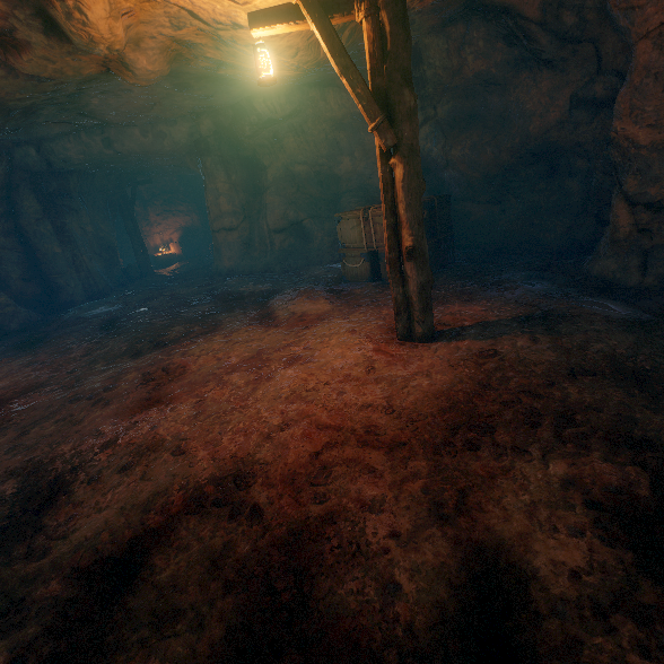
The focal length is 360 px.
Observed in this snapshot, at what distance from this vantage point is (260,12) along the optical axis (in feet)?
12.9

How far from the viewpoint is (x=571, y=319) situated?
4.92 m

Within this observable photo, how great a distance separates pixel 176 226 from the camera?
70.1ft

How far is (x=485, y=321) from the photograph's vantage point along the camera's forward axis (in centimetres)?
547

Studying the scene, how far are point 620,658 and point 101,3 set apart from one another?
7.36 m

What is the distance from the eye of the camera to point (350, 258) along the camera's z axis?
893cm

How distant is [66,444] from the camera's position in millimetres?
4033

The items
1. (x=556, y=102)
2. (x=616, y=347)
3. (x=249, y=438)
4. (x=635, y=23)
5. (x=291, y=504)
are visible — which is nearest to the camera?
(x=291, y=504)

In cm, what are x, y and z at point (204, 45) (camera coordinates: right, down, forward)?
(-222, -500, 617)

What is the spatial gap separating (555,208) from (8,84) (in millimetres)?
11128

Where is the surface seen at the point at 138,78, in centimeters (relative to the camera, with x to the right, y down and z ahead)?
(-339, -444, 619)

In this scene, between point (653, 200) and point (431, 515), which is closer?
point (431, 515)

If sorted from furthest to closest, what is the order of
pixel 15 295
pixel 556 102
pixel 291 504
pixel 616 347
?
1. pixel 15 295
2. pixel 556 102
3. pixel 616 347
4. pixel 291 504

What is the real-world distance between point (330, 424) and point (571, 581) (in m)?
2.19

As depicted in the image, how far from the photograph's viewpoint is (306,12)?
379cm

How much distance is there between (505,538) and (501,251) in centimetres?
865

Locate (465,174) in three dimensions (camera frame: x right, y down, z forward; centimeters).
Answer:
(371, -438, 994)

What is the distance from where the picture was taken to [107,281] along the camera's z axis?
1485 cm

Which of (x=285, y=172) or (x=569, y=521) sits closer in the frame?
(x=569, y=521)

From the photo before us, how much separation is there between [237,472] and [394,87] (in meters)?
4.42

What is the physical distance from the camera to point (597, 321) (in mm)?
4744

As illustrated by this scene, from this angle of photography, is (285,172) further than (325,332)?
Yes

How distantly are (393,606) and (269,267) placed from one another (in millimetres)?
11397
